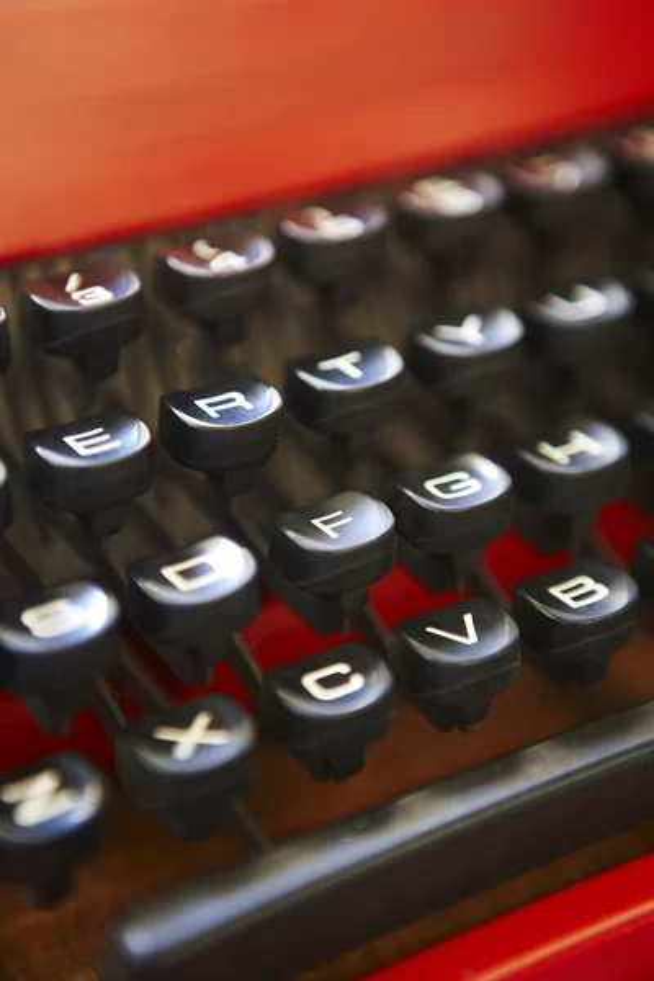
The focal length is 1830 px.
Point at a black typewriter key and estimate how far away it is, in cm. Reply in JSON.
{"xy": [193, 602], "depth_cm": 19.3}
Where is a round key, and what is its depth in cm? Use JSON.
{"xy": [188, 762], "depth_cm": 18.9}
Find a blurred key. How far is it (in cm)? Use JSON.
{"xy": [85, 314], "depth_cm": 20.3}
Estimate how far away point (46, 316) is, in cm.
20.4
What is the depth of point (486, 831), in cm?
19.7
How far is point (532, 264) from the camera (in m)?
0.258
